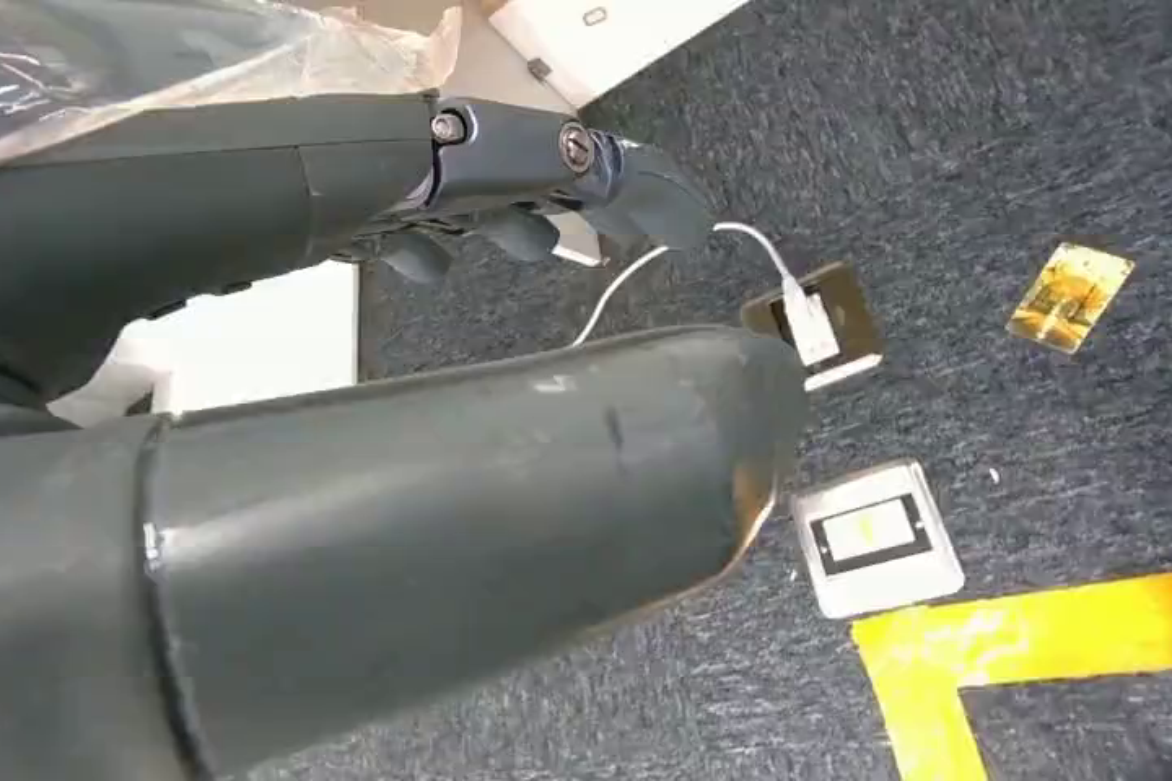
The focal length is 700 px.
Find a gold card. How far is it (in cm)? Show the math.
Position in the image: (1083, 275)
Edge pixels: (1038, 343), (1100, 251)
Span in pixels = sqrt((1100 - 1038)^2 + (343 - 251)^2) = 111 px
Physical span: about 8.7 cm
Distance = focal length * physical span / span in pixels = 700 * 8.7 / 111 = 54.9 cm
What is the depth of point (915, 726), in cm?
53.6
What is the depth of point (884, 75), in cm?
69.5
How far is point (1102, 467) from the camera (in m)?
0.512
